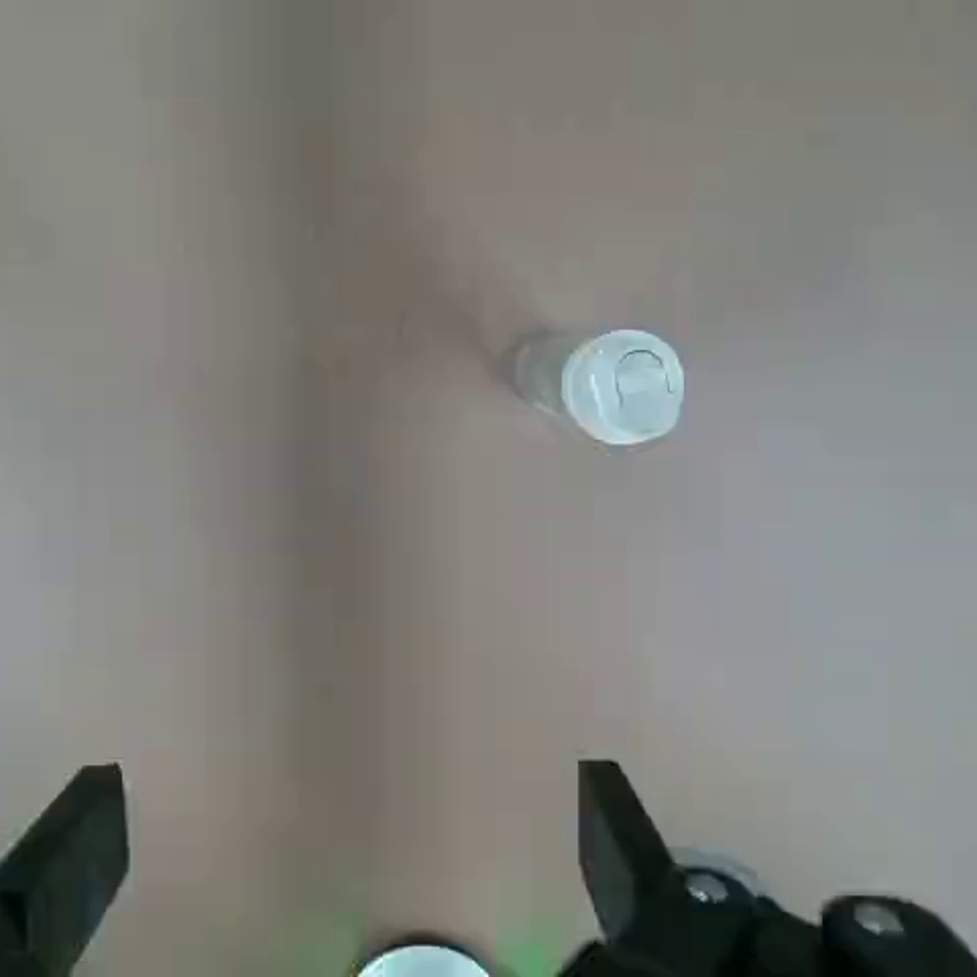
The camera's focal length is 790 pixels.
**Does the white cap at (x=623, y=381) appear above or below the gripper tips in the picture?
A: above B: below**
A: above

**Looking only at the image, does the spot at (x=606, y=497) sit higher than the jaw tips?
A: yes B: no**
A: yes

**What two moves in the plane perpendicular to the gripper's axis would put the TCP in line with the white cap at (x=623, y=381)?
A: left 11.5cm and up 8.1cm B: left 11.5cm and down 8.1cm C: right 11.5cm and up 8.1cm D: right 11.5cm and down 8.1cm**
C: right 11.5cm and up 8.1cm

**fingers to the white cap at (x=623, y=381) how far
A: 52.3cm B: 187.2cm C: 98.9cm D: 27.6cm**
D: 27.6cm

